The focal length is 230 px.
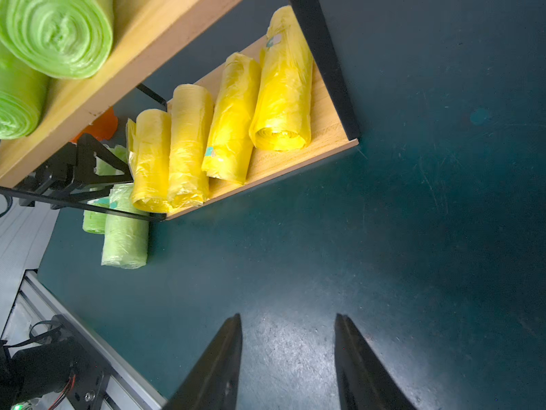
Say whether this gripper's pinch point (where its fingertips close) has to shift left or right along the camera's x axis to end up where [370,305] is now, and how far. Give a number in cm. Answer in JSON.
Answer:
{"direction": "right", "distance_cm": 8.2}

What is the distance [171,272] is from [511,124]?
0.394m

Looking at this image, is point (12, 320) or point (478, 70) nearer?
point (478, 70)

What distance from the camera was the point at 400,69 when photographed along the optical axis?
0.762ft

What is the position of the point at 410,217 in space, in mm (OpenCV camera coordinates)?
(122, 10, 200)

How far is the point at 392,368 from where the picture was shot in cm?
18.4

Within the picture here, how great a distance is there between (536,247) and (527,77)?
5.13 inches

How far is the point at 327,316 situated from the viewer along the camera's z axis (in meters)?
0.215

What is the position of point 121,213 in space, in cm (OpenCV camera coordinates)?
(-20.2, 1.0, 31.3)

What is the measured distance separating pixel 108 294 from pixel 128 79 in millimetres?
369

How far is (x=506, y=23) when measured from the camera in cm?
19.5

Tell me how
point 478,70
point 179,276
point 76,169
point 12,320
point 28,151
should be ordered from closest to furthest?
point 28,151
point 478,70
point 76,169
point 179,276
point 12,320

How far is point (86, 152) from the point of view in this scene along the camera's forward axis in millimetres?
274

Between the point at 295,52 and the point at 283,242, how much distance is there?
0.609ft

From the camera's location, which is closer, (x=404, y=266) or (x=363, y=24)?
(x=404, y=266)

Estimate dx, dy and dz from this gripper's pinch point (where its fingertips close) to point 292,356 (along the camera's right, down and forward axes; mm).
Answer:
(16, 87, 127)

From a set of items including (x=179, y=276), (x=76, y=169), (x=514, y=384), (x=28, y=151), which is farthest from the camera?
(x=179, y=276)

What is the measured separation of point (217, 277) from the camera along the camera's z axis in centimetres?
28.6

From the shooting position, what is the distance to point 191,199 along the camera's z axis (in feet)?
0.977

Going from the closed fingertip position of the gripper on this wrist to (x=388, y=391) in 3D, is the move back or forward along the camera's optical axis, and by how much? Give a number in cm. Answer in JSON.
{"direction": "back", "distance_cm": 4.3}

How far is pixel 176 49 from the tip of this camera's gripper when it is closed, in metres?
0.138

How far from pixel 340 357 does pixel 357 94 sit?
0.245 meters

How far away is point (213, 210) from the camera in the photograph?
313 millimetres

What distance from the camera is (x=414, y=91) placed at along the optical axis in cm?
22.1

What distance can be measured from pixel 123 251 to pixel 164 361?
145 mm

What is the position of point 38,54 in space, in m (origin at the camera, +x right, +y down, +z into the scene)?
(-0.125, -0.075, 0.125)

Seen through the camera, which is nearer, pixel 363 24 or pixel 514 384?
pixel 514 384
